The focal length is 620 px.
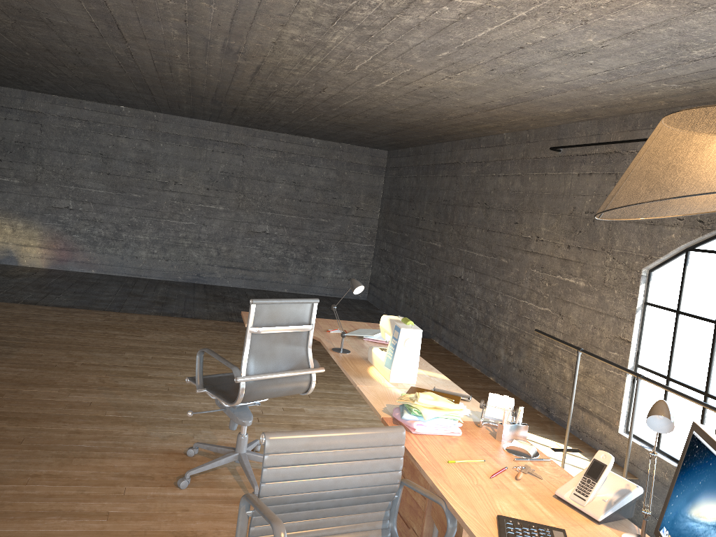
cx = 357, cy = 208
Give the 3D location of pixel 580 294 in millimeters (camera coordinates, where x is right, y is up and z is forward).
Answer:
(1797, -695, 4980)

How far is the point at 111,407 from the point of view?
406 cm

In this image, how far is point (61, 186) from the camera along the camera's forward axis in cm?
932

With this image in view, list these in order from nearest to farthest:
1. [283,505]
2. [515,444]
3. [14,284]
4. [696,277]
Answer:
[283,505]
[515,444]
[14,284]
[696,277]

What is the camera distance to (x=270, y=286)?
1019 centimetres

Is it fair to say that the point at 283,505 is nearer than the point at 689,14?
Yes

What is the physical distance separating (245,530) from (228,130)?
28.1 ft

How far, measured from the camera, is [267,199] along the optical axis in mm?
10118

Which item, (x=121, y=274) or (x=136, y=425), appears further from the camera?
(x=121, y=274)

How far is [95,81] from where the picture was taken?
7.07m

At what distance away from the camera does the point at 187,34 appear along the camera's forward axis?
13.6 feet

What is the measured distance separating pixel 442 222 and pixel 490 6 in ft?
17.2

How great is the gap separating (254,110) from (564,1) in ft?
18.0

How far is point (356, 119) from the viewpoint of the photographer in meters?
7.20

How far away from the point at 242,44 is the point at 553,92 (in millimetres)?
2180

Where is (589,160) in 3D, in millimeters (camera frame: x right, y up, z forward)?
(1916, 397, 5103)

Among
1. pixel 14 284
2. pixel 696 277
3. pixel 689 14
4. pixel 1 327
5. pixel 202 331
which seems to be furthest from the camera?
pixel 696 277

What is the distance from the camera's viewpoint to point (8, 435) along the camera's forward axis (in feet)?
11.3

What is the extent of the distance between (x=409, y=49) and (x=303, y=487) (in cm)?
263

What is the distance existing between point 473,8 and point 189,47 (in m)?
2.45

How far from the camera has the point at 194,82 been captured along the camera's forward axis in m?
6.15

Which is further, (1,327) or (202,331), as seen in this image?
(202,331)

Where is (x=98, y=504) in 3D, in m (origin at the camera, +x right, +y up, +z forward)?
(-1.21, -1.38, 2.87)
